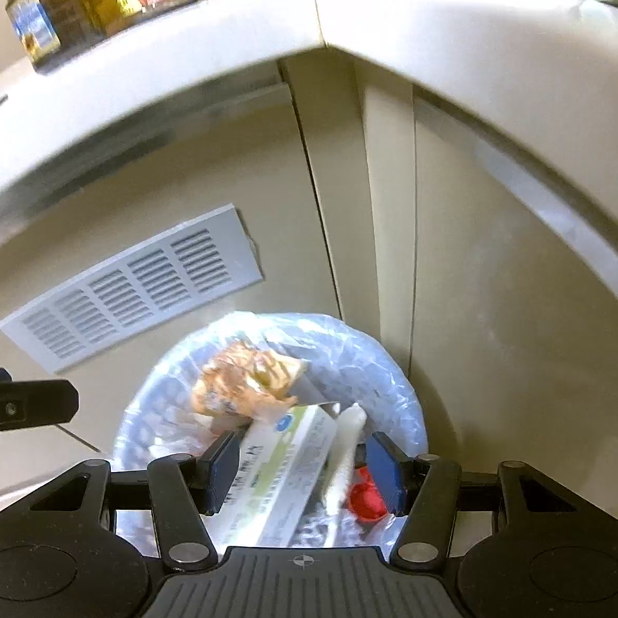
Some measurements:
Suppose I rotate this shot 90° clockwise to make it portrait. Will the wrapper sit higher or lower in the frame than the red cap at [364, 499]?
higher
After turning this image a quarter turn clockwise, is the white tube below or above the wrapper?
below
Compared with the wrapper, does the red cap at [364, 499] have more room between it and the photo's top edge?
yes
